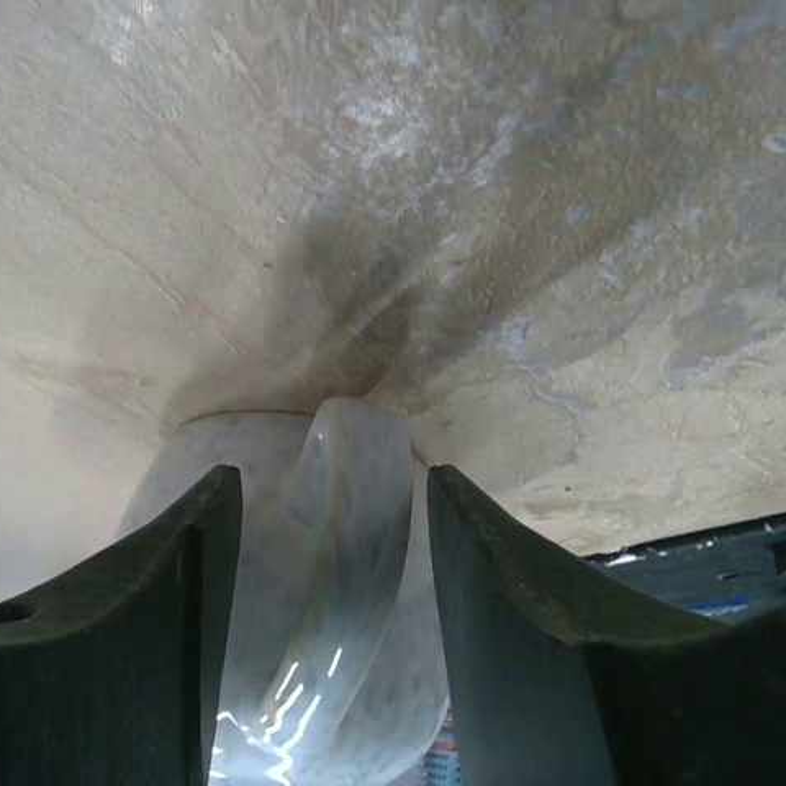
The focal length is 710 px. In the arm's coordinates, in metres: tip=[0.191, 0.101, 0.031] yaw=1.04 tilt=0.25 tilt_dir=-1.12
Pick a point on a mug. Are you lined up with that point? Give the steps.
Mug: pixel (336, 695)
Spot straight below the gripper: (334, 477)
Gap right in the image ~ 0.007 m
Gap up in the image ~ -0.006 m
Image right, in the arm's axes = (cos(yaw), sin(yaw)) = (cos(1.04), sin(1.04)) = (0.506, 0.862)
Image up, in the arm's axes = (-sin(yaw), cos(yaw)) = (-0.862, 0.506)
Move = gap right * image right + gap up * image up = 0.007 * (0.506, 0.862) + (-0.006) * (-0.862, 0.506) = (0.009, 0.003) m
Target = tip + move = (0.191, 0.101) + (0.009, 0.003) = (0.200, 0.104) m
Distance to move = sqrt(0.009**2 + 0.003**2) = 0.009 m
Lined up (within 0.02 m)? 0.009 < 0.02, so yes
